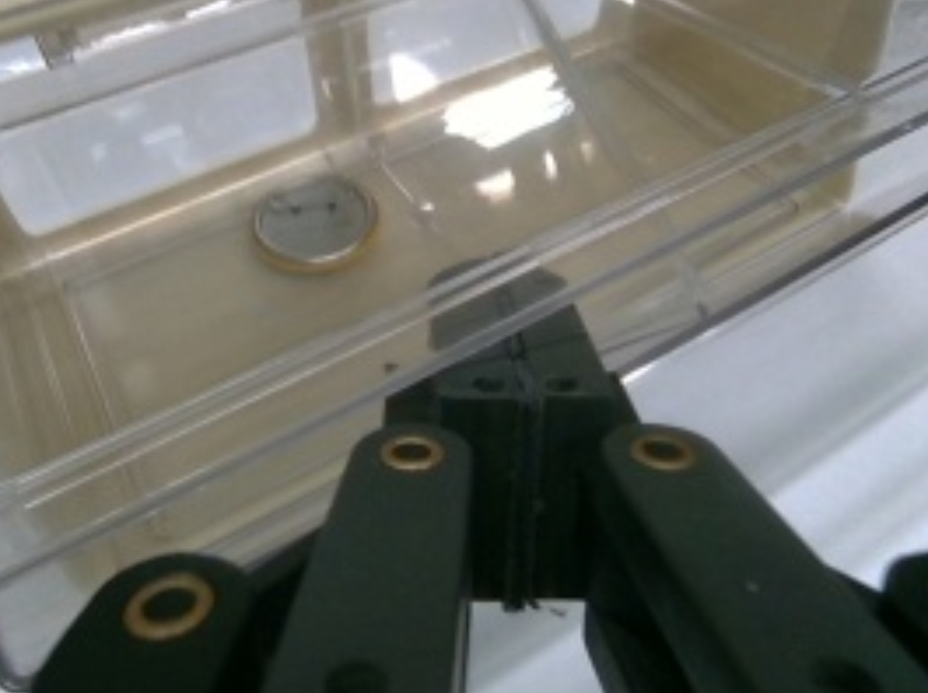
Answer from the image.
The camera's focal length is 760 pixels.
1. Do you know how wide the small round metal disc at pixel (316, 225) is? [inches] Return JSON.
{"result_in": 1.6}
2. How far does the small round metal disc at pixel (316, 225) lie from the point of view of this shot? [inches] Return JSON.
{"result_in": 10.2}
